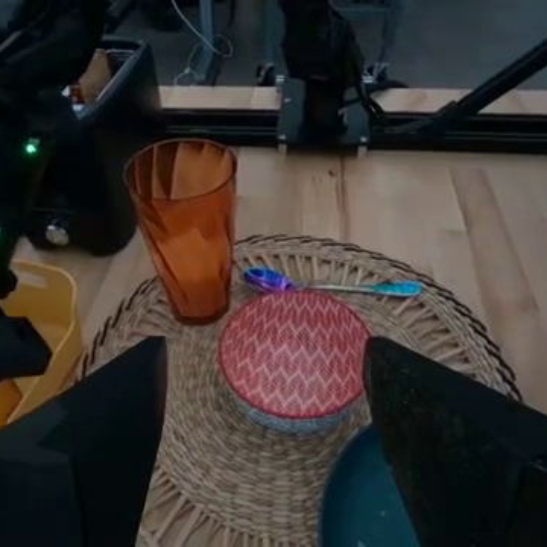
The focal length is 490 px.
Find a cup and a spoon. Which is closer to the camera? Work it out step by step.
Cup: pixel (181, 173), depth ≈ 43.4 cm
Spoon: pixel (254, 274), depth ≈ 49.9 cm
Compare the depths: 43.4 < 49.9
Answer: cup
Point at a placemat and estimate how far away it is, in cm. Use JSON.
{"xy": [242, 473], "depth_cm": 37.6}
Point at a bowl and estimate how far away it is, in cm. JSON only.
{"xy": [295, 335], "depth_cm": 39.5}
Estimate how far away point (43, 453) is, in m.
0.059
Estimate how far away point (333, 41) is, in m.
0.591
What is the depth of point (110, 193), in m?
0.523
